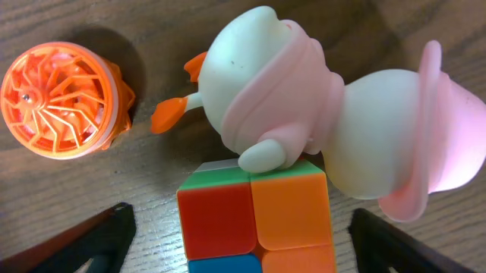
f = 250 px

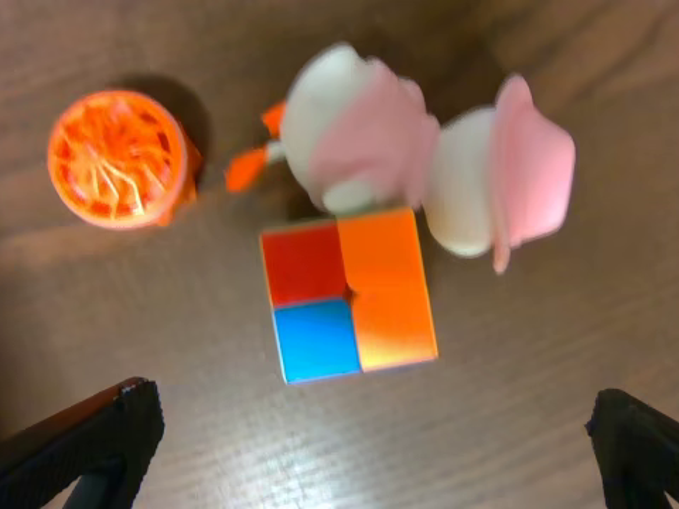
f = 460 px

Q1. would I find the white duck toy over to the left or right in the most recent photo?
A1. Right.

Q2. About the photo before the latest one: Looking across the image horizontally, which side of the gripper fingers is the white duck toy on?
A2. Right.

